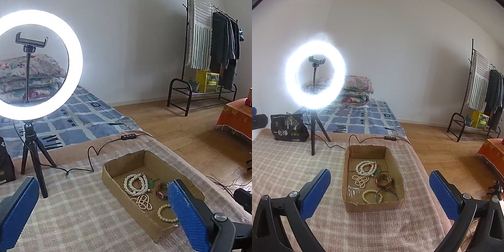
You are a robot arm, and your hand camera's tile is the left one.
pixel (29, 205) depth value: 8.9 cm
the checked blanket at (59, 225) distance to camera: 34.1 cm
pixel (170, 139) distance from lens: 143.9 cm
